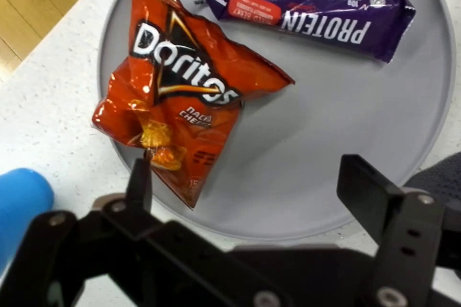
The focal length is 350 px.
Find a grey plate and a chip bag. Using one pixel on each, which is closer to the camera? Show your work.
Grey plate: pixel (364, 107), depth ≈ 27.1 cm
Chip bag: pixel (186, 78), depth ≈ 23.2 cm
Comparison: 23.2 < 27.1
Closer: chip bag
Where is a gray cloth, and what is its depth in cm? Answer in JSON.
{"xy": [451, 179], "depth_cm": 27.7}
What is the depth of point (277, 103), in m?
0.283
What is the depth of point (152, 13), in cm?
22.9
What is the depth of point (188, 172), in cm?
25.6
